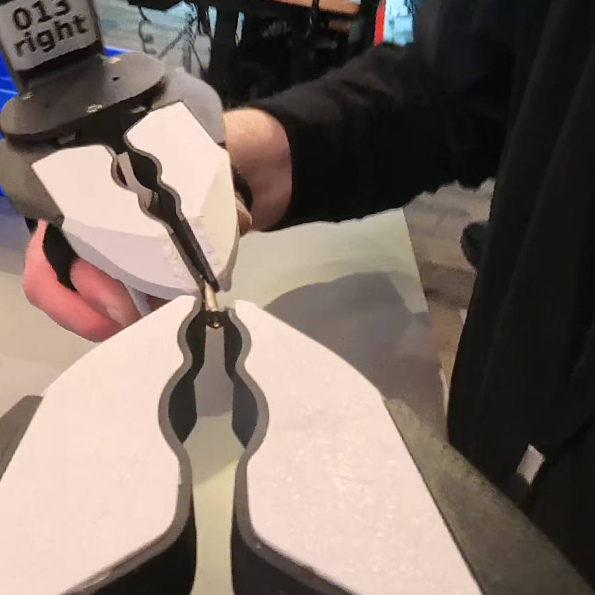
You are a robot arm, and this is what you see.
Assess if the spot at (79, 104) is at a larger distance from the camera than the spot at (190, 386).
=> Yes
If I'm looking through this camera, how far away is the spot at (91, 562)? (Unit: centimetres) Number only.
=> 6.1
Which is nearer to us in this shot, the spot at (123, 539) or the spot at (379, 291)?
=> spot at (123, 539)
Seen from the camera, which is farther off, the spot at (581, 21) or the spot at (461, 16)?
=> spot at (461, 16)
